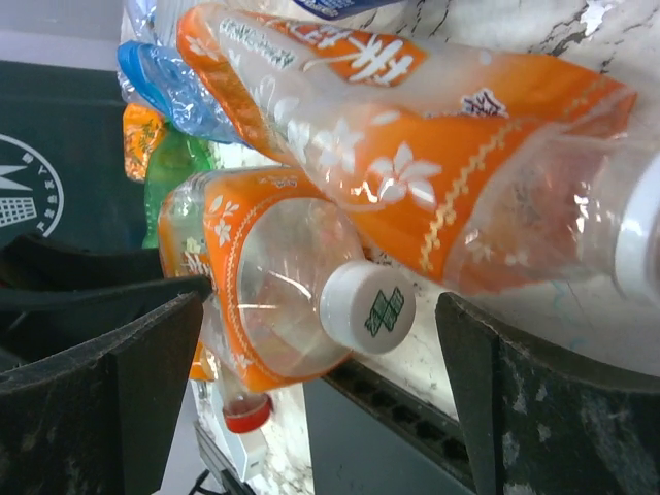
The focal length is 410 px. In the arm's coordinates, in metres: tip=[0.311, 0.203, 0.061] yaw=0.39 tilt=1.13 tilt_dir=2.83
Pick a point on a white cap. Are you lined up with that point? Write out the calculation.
White cap: at (367, 298)
Going straight down, the gripper lands at: (414, 280)
Error right in the image ≈ 0.025 m (as if seen from straight overhead; perspective puts the point's pixel left of the landing spot)
Error up in the image ≈ 0.009 m (as if seen from straight overhead; perspective puts the point's pixel below the landing spot)
Image right, in the arm's axes = (cos(yaw), sin(yaw)) = (cos(0.39), sin(0.39)) = (0.925, 0.380)
Image up, in the arm's axes = (-sin(yaw), cos(yaw)) = (-0.380, 0.925)
Move = error right × image right + error up × image up = 0.025 × (0.925, 0.380) + 0.009 × (-0.380, 0.925) = (0.020, 0.018) m
Target = tip + move = (0.311, 0.203) + (0.020, 0.018) = (0.331, 0.221) m
Length of the move = √(0.020² + 0.018²) = 0.027 m
Lined up (within 0.02 m)? 0.027 ≥ 0.02, so no
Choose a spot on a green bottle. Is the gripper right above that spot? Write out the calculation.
Green bottle: at (179, 157)
Going straight down, the gripper lands at: (414, 280)
Error right in the image ≈ -0.281 m
Error up in the image ≈ 0.052 m
Image right, in the arm's axes = (cos(yaw), sin(yaw)) = (cos(0.39), sin(0.39)) = (0.925, 0.380)
Image up, in the arm's axes = (-sin(yaw), cos(yaw)) = (-0.380, 0.925)
Move = error right × image right + error up × image up = -0.281 × (0.925, 0.380) + 0.052 × (-0.380, 0.925) = (-0.280, -0.059) m
Target = tip + move = (0.311, 0.203) + (-0.280, -0.059) = (0.031, 0.144) m
Length of the move = √((-0.280)² + (-0.059)²) = 0.286 m
Lined up (within 0.02 m)? 0.286 ≥ 0.02, so no
